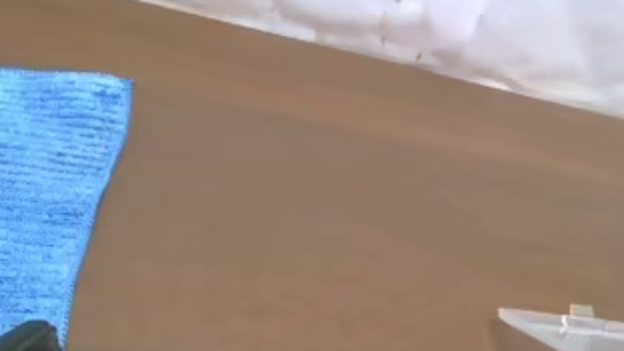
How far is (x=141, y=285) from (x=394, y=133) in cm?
26.0

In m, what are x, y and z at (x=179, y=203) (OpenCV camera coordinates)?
(-0.076, 0.015, 0.382)

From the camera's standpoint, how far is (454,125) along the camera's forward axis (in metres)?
0.567

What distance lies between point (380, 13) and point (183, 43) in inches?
7.59

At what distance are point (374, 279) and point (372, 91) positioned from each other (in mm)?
234

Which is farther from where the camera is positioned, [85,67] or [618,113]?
[618,113]

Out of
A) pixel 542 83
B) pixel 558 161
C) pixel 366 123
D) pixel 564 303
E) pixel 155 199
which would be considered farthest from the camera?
pixel 542 83

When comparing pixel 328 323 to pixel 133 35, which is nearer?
pixel 328 323

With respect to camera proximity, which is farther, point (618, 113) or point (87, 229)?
point (618, 113)

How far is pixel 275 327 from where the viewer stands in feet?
1.081

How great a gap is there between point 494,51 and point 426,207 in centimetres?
26.8

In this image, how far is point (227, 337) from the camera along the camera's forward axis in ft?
1.039

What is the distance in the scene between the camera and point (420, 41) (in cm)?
63.4

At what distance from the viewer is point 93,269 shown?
1.069 ft

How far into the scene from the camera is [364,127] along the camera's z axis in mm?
516

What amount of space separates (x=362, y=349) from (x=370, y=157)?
17.9 cm

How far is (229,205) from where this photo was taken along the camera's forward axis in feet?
1.290

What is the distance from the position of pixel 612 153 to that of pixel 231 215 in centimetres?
41.2

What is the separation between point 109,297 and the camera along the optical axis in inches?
12.40

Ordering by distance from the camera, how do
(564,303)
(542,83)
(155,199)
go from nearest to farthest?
(155,199) < (564,303) < (542,83)

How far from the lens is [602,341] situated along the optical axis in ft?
1.269

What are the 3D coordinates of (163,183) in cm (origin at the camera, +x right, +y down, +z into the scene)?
(-8.7, 0.4, 39.1)

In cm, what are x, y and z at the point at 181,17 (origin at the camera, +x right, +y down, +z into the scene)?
(-11.6, -14.2, 57.9)
